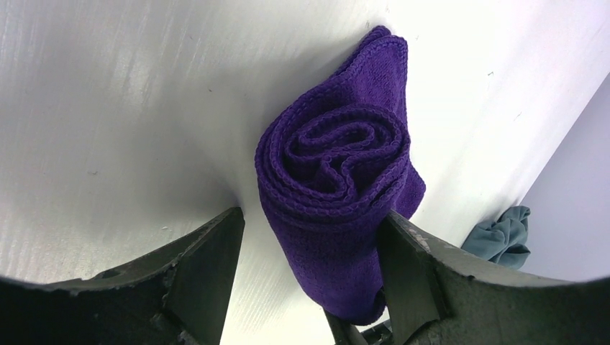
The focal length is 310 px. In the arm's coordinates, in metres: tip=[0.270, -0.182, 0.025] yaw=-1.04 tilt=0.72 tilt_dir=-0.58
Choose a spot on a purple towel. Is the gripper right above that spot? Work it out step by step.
Purple towel: pixel (334, 165)
Spot straight below the gripper: (305, 212)
Offset right in the picture ~ 0.004 m
Offset up in the picture ~ 0.031 m
Picture right, in the arm's axes = (cos(yaw), sin(yaw)) = (cos(-1.04), sin(-1.04)) = (0.506, -0.862)
Picture up, in the arm's axes = (-sin(yaw), cos(yaw)) = (0.862, 0.506)
Move = offset right * picture right + offset up * picture up = 0.004 * (0.506, -0.862) + 0.031 * (0.862, 0.506) = (0.029, 0.012) m
New position = tip + move = (0.270, -0.182) + (0.029, 0.012) = (0.299, -0.170) m
Distance to move = sqrt(0.029**2 + 0.012**2) = 0.031 m
Lined up (within 0.02 m)? 0.031 >= 0.02, so no
